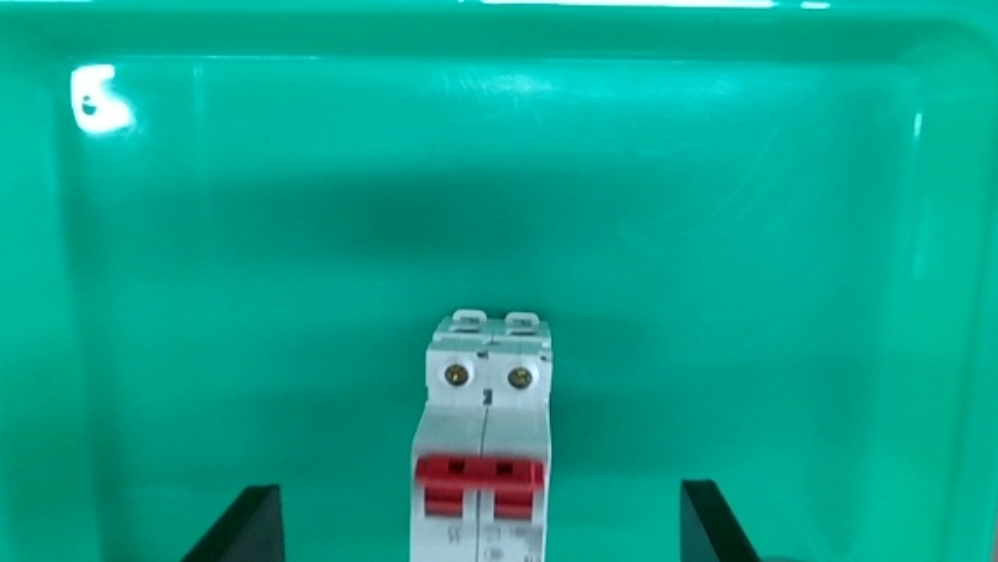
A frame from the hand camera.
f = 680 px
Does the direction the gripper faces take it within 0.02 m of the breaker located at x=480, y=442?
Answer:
Yes
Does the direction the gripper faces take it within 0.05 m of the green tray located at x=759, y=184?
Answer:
No
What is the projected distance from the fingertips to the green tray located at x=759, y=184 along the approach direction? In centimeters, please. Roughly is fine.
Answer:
Approx. 6 cm.
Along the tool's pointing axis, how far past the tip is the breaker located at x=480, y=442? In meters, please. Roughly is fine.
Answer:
It's 0.01 m.
